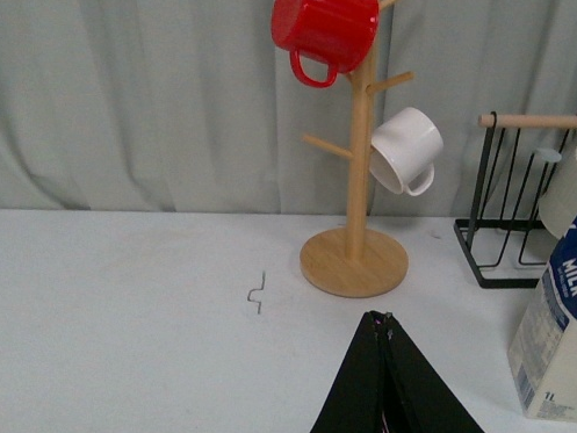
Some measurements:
**What's the actual width across the cup at (405, 144), in cm? Return JSON.**
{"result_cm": 6.9}

**what depth is the cup at (405, 144) at
Use cm. Return JSON.**
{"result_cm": 46.7}

